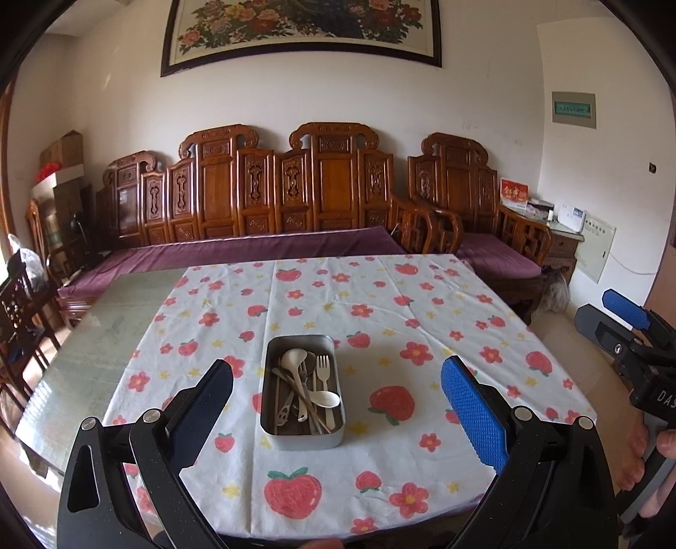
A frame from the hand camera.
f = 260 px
For this image, determine the depth of the carved wooden sofa @ (271, 203). Use centimeters.
141.4
What's the z-distance of the surface at (303, 205) from the camera, in centimeters?
143.8
How much extra distance from the camera does the cream fork @ (323, 372) have compared with the grey metal tin @ (301, 437), in centimeters?
15.7
I need the actual distance from the carved wooden sofa @ (271, 203) to the strawberry-print tablecloth @ (380, 304), not the on-screen one. Use centimeters.
104.0
need distance the surface at (445, 281) to the grey metal tin @ (301, 437)
Use centimeters.
65.2
Hey, which is nearer the camera, the cream spoon @ (292, 359) or the strawberry-print tablecloth @ (380, 304)?
cream spoon
closer to camera: the surface at (445, 281) or the surface at (284, 140)?
surface at (445, 281)
